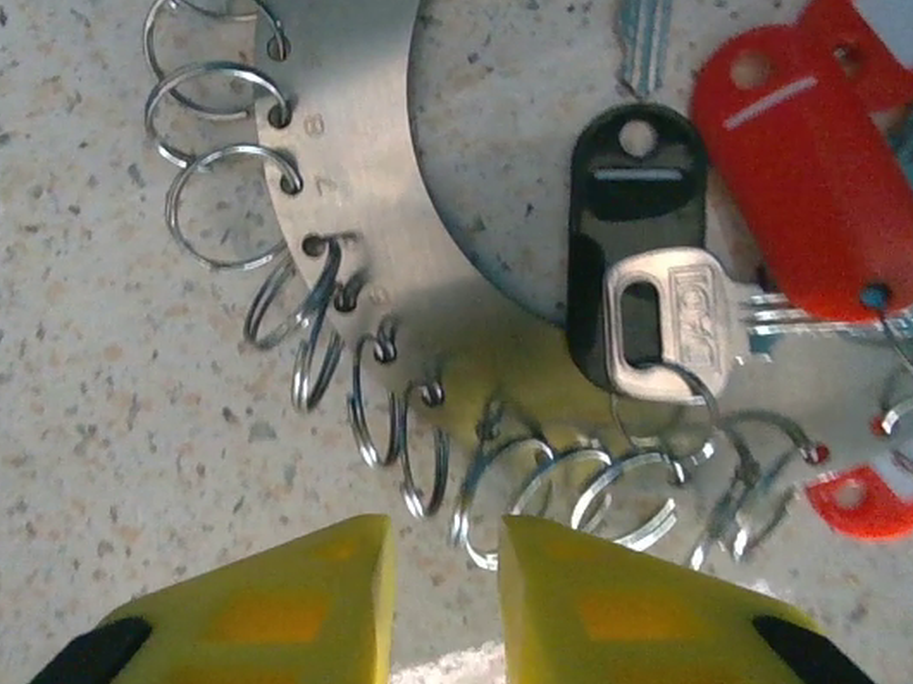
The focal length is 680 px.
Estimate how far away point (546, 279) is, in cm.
11.9
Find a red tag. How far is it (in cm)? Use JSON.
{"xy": [836, 216], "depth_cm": 10.1}
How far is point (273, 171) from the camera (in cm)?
12.1
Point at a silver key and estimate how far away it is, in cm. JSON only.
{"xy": [717, 323], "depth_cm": 11.4}
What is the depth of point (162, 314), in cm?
12.8
